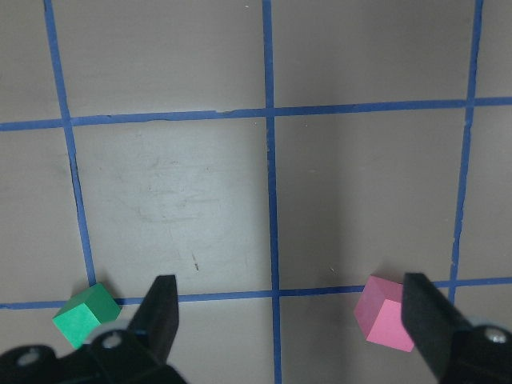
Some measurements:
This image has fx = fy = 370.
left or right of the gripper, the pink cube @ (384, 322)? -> It's right for the pink cube @ (384, 322).
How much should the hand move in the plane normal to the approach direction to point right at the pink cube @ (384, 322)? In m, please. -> In the gripper's own frame, pointing the fingers straight at the pink cube @ (384, 322) calls for a shift of 0.128 metres right and 0.175 metres down.
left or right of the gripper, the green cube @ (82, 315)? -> It's left for the green cube @ (82, 315).
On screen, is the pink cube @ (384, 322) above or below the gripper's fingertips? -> In the camera image, the pink cube @ (384, 322) is below the gripper's fingertips.
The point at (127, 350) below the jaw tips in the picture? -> Yes.
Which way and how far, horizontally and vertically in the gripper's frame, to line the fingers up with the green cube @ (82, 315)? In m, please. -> Move the gripper 0.234 metres left and 0.169 metres down.
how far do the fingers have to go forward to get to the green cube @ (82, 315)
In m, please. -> Estimated 0.257 metres.
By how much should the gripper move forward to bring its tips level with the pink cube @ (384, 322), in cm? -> Estimated 26.1 centimetres.
